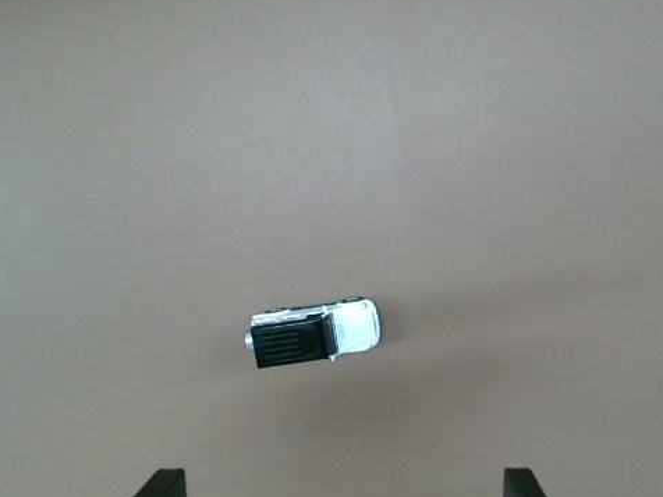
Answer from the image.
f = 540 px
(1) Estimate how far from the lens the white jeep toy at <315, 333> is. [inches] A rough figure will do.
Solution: 20 inches
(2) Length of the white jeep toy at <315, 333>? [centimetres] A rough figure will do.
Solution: 13 centimetres
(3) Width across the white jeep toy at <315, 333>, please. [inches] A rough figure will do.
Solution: 2 inches
